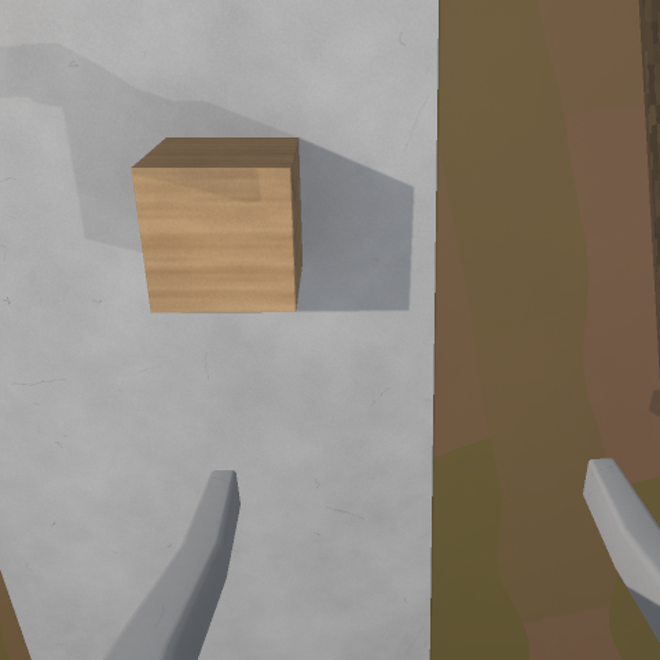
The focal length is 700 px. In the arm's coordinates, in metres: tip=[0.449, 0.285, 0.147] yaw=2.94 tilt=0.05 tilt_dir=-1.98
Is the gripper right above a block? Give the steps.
Block: pixel (220, 224)
Where the gripper would land: (373, 228)
Gap right in the image ≈ -0.054 m
Gap up in the image ≈ 0.020 m
Image right, in the arm's axes = (cos(yaw), sin(yaw)) = (cos(2.94), sin(2.94)) = (-0.980, 0.200)
Image up, in the arm's axes = (-sin(yaw), cos(yaw)) = (-0.200, -0.980)
Move = gap right × image right + gap up × image up = -0.054 × (-0.980, 0.200) + 0.020 × (-0.200, -0.980) = (0.049, -0.030) m
Goal = tip + move = (0.449, 0.285) + (0.049, -0.030) = (0.498, 0.255) m
Length of the move = √(0.049² + (-0.030)²) = 0.057 m
Lined up (within 0.02 m)? 0.057 ≥ 0.02, so no
